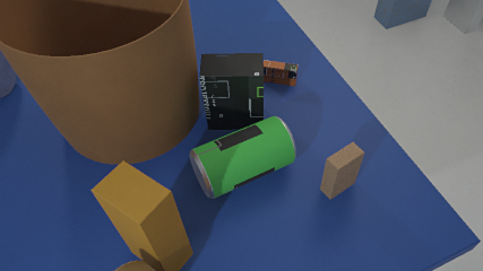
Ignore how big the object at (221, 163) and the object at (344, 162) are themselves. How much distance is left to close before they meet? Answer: About 4.2 cm
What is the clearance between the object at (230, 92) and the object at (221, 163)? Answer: About 1.8 cm
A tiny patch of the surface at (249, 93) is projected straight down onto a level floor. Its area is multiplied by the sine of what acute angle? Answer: About 0 degrees
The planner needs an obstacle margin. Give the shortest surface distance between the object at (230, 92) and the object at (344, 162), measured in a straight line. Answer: About 12.5 cm
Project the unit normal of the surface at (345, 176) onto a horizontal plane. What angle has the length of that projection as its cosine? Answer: About 0 degrees
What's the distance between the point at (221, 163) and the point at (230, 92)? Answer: About 10.3 cm
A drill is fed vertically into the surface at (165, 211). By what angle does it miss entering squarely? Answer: About 90 degrees
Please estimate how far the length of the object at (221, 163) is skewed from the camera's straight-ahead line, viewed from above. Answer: About 66 degrees
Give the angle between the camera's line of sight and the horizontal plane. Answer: About 51 degrees
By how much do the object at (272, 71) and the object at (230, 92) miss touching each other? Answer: About 5.3 cm
